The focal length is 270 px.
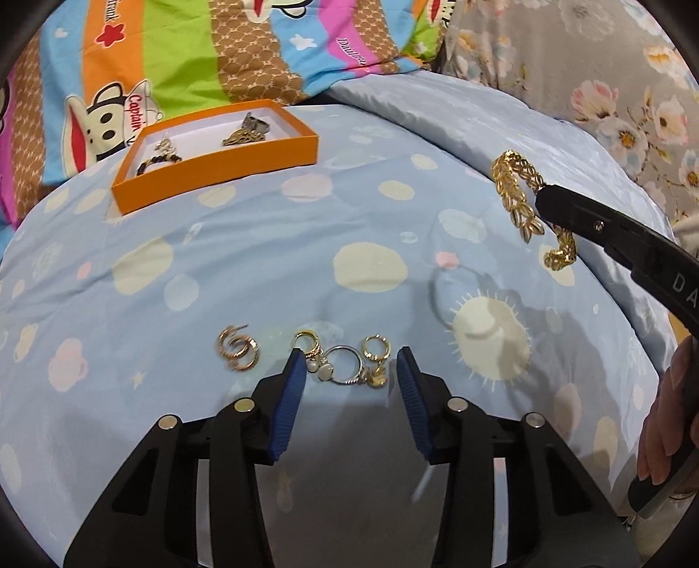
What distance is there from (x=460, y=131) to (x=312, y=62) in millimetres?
366

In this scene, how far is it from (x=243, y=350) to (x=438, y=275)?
0.429 ft

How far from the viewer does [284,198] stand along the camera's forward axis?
210 millimetres

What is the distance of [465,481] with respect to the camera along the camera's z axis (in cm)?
4.9

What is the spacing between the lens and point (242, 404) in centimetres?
7.3

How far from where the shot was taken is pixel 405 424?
11.5 centimetres

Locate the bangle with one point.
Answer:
(518, 201)

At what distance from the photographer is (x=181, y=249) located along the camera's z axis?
0.163 m

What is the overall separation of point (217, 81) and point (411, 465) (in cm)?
61.0

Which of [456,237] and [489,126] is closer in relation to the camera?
[456,237]

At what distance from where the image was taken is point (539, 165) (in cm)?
30.9

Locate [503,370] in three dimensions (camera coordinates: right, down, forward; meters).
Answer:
(0.094, 0.052, 0.137)

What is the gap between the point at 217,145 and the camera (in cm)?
27.4

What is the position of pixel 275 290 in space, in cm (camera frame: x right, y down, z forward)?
(-4.3, 0.4, 15.3)

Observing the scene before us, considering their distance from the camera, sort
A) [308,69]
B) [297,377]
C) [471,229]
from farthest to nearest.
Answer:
[308,69] > [471,229] > [297,377]

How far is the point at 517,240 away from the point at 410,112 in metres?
0.263

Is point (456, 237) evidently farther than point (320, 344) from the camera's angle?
Yes

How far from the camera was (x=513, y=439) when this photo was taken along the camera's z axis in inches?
2.44
